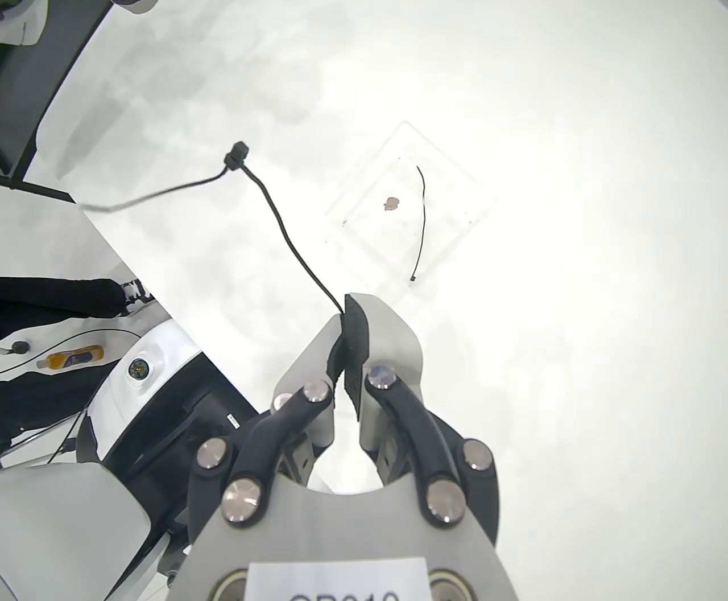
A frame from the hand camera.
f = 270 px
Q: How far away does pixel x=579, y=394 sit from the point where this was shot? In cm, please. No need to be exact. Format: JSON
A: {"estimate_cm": 23}
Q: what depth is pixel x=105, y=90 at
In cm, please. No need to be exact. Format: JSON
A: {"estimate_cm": 30}
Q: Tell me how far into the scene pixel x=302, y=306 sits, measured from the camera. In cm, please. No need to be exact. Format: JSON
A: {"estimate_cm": 27}
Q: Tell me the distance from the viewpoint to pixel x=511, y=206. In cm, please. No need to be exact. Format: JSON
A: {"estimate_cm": 24}
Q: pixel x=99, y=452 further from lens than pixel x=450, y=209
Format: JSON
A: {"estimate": true}
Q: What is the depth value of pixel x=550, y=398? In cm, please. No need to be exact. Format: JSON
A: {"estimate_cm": 24}
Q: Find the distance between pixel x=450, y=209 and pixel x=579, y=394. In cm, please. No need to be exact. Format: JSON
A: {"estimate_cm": 20}
